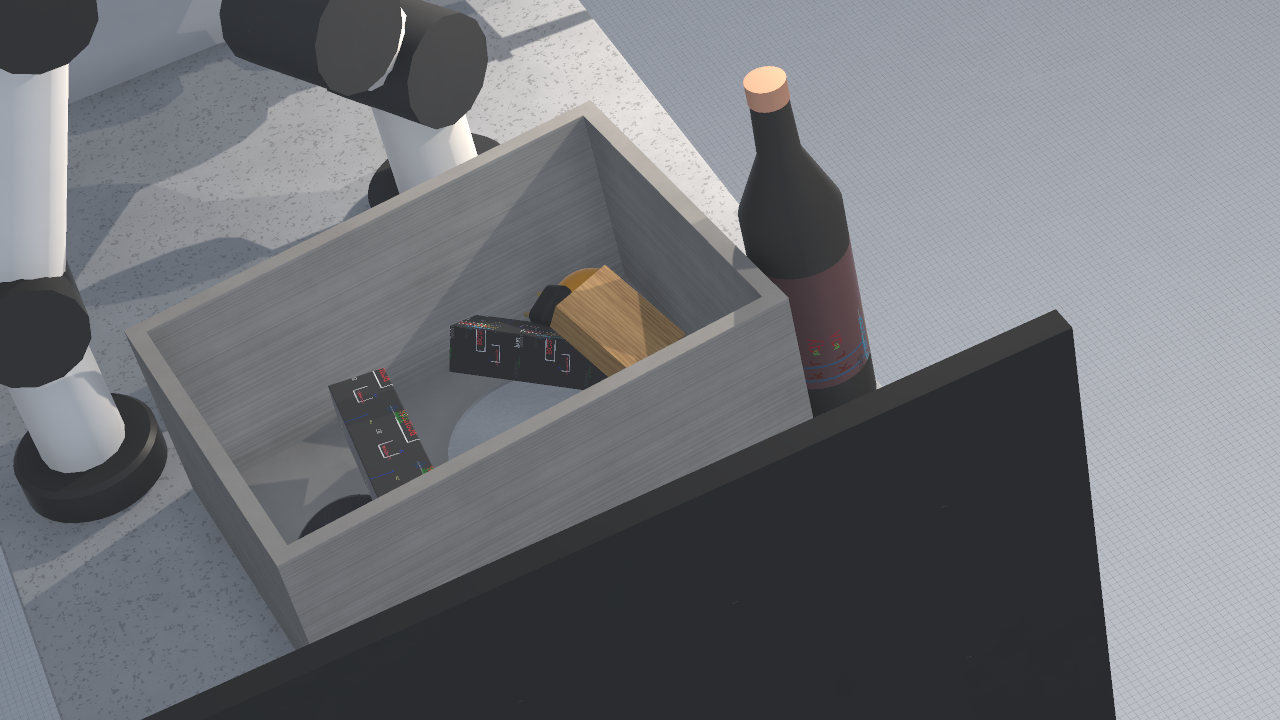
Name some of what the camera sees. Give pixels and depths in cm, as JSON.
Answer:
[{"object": "box", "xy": [378, 432], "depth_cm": 193.3}, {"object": "bottle", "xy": [804, 247], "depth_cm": 189.1}]

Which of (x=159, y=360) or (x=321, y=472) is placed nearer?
(x=159, y=360)

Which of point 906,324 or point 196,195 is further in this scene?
point 906,324

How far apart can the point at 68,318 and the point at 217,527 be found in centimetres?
20.5

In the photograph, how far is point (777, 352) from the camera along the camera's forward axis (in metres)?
1.891

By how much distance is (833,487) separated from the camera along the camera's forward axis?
1602mm

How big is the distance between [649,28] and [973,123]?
560 millimetres

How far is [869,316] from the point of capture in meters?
3.397

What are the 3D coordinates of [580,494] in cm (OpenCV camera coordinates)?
(-4.2, 9.4, 187.2)

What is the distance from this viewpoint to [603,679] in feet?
5.317

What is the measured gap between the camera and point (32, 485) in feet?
6.825

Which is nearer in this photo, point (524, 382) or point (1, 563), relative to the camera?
point (524, 382)

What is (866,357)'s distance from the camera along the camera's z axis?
199.3 cm

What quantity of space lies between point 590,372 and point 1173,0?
78.10 inches

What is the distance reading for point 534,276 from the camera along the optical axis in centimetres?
213.0

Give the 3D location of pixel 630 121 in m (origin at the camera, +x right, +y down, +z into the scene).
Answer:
(-0.008, -0.208, 2.330)

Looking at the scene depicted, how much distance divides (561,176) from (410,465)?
317 millimetres

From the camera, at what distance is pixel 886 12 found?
3860mm
